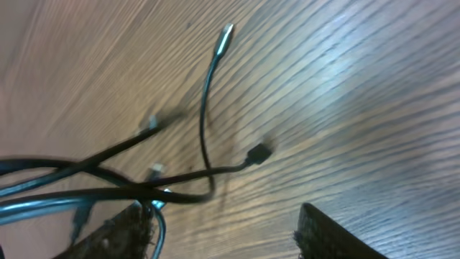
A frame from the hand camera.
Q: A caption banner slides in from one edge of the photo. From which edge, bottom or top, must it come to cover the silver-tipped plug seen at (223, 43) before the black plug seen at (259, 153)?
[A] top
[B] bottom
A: [A]
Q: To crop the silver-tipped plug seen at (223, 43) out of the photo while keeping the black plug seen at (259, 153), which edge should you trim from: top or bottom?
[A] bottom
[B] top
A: [B]
